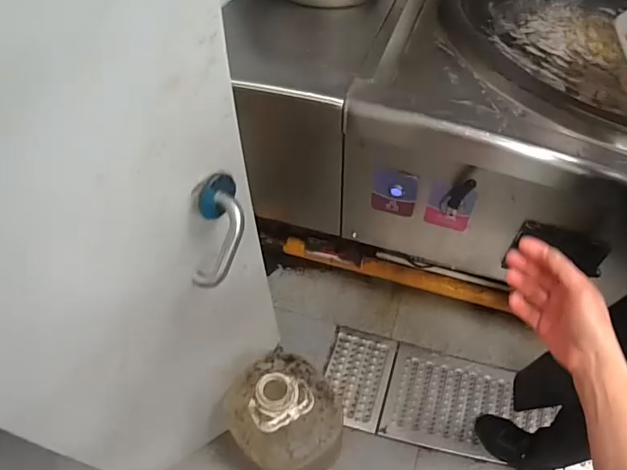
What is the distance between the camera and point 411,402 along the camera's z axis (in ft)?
4.601

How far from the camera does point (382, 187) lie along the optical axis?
3.672ft

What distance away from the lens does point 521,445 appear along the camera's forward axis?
126.1 cm

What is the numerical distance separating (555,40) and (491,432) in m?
1.133

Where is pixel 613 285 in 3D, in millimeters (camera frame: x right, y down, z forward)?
(713, 110, 1014)

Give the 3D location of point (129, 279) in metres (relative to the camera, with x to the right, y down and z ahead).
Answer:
(-0.257, 0.056, 0.649)

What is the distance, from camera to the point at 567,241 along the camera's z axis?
3.381ft

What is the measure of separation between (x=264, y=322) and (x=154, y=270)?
1.371 ft

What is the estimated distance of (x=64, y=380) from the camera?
0.683 meters

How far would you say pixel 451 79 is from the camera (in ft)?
3.480

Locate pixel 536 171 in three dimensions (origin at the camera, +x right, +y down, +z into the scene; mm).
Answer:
(446, -136, 919)

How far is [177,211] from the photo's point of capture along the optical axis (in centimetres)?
60.9

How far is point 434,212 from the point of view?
1109 mm

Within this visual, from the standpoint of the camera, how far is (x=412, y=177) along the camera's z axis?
1.052 meters
